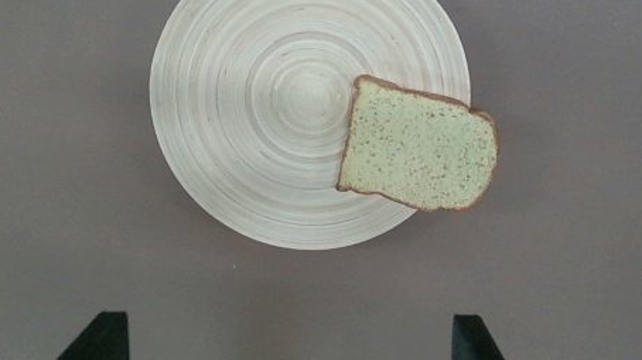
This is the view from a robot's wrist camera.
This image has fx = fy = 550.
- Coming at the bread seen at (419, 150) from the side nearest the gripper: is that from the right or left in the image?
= left
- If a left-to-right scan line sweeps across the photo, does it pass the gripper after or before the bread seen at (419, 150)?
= before
